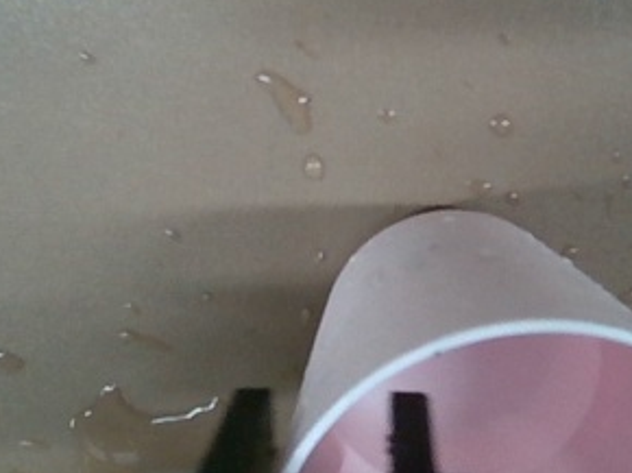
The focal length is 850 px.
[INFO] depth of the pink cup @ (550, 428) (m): 0.196
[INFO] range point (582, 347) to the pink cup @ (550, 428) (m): 0.021
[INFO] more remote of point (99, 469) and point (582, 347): point (99, 469)
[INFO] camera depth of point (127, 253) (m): 0.199
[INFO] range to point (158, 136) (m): 0.189
